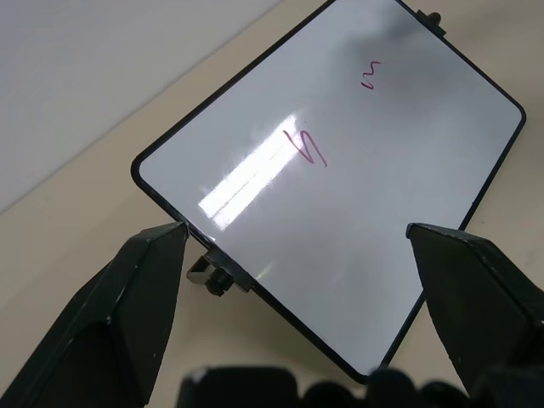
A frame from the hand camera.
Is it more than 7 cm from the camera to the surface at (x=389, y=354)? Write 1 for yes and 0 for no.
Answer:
1
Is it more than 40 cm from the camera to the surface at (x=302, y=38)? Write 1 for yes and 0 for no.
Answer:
0
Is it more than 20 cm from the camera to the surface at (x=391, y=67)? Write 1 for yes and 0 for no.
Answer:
1
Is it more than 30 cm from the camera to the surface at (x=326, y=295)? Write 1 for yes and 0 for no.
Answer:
0
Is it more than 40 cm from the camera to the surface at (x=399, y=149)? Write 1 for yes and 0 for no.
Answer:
0
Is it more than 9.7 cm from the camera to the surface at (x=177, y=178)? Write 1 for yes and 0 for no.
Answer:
1
